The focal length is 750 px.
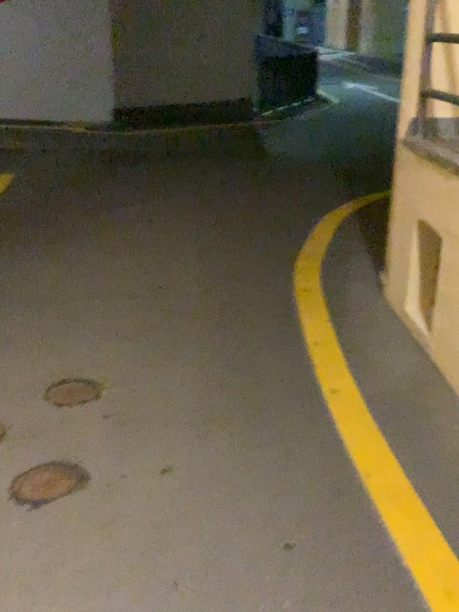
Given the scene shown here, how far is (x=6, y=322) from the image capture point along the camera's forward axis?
12.6ft

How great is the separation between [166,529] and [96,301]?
2.06 meters

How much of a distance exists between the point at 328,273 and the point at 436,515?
238cm

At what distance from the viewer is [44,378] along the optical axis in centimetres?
325

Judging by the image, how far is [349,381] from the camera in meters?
3.22

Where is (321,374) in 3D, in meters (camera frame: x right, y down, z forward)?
(0.41, 0.30, 3.29)

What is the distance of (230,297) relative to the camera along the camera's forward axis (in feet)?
13.7

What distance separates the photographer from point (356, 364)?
11.1 feet

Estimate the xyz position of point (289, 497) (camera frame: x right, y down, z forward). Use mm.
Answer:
(198, 630, 2440)

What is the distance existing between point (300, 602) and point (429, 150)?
2233 millimetres

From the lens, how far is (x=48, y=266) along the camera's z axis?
15.4 ft

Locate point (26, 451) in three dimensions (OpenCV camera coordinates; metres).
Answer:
(-0.73, 0.53, 2.69)

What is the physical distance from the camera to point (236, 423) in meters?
2.89

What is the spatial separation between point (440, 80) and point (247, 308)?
1532 millimetres

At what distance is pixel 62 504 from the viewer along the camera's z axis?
94.2 inches

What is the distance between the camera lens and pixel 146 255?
487 cm
